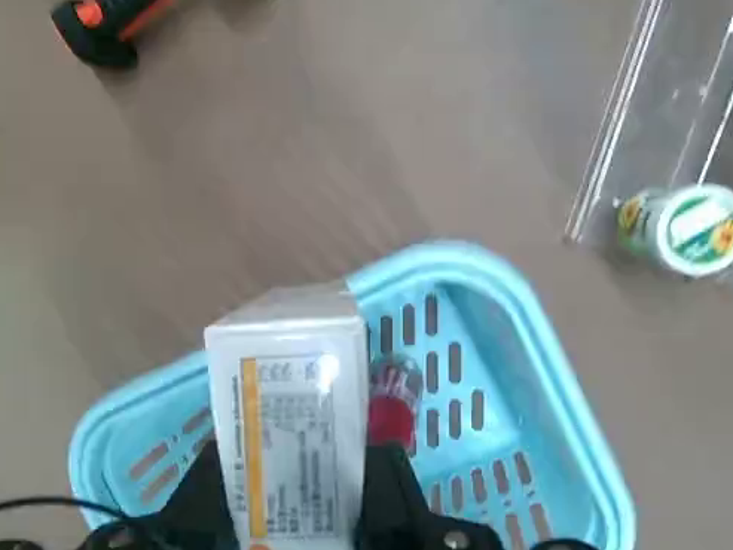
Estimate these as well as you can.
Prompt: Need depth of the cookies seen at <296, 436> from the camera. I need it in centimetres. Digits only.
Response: 11.6

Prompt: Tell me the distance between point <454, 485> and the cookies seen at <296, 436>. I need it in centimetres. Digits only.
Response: 40.9

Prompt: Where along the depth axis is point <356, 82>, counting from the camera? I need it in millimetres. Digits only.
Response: 491

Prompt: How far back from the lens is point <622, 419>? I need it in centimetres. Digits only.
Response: 50.2

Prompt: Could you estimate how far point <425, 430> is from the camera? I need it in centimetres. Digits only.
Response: 52.3

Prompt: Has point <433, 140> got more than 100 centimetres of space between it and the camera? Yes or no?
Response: No

